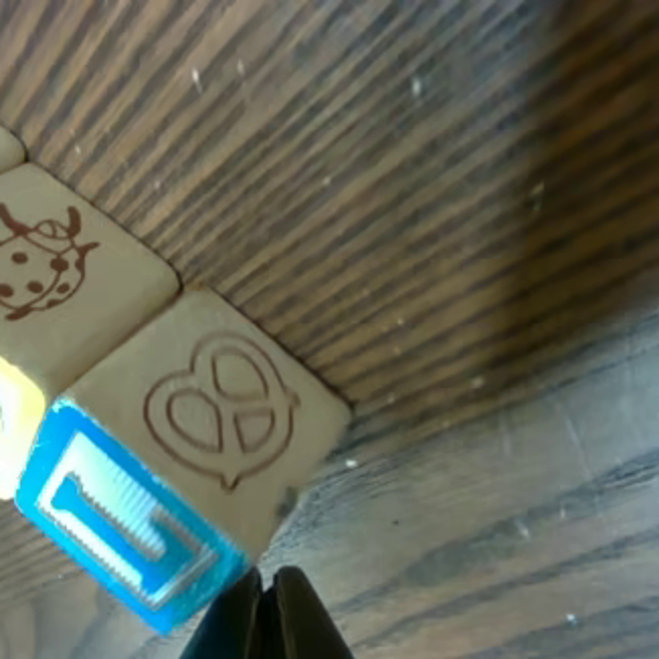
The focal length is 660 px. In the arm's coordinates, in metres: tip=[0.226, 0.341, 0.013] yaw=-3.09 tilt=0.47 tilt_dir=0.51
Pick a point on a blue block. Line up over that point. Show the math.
Blue block: pixel (118, 530)
Spot straight below the gripper: (319, 491)
Gap right in the image: about -0.015 m
Gap up in the image: about 0.018 m, ignoring height (the point only appears below the landing spot because of the viewpoint)
Image right, in the arm's axes = (cos(yaw), sin(yaw)) = (cos(-3.09), sin(-3.09)) = (-0.999, -0.052)
Image up, in the arm's axes = (-sin(yaw), cos(yaw)) = (0.052, -0.999)
Move = gap right * image right + gap up * image up = -0.015 * (-0.999, -0.052) + 0.018 * (0.052, -0.999) = (0.016, -0.017) m
Goal = tip + move = (0.226, 0.341) + (0.016, -0.017) = (0.242, 0.324) m
Distance to move = sqrt(0.016^2 + (-0.017)^2) = 0.023 m
Lined up to begin with (within 0.02 m)? 0.023 >= 0.02, so no
